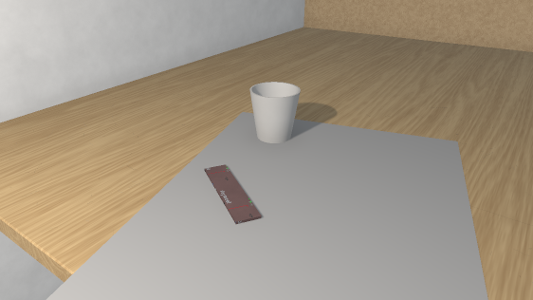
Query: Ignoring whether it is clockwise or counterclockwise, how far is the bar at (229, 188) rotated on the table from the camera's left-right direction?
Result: about 66°
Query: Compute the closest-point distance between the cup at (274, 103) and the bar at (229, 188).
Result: about 10.8 centimetres
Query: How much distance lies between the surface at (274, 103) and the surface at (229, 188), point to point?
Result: about 17.6 centimetres
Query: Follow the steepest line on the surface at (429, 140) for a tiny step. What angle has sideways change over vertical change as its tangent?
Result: about 90°
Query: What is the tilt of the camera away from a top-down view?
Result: about 63°
